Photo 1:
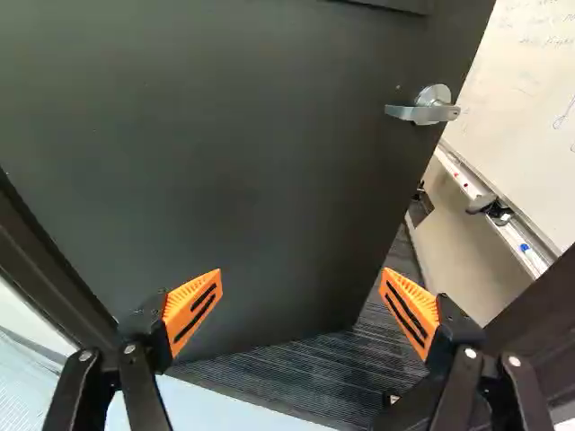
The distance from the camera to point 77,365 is 9.1 cm.
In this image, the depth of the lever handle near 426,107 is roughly 45.2 cm.
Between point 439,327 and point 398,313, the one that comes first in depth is point 439,327.
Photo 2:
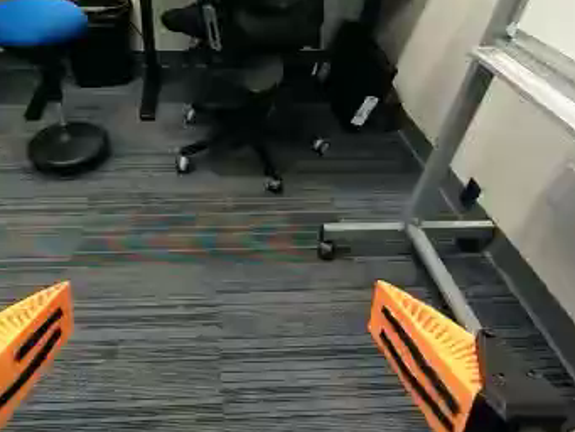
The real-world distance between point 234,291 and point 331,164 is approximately 77.4 cm.
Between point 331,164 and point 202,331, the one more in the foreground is point 202,331.
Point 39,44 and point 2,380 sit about 129.8 cm from each other.
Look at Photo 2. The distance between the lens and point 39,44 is 108.2 cm.
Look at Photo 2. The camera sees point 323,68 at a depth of 226.8 cm.
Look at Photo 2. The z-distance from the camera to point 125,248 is 124.7 cm.
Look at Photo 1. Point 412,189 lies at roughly 64.4 cm from the camera.
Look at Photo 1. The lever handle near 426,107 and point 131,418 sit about 60.0 cm from each other.
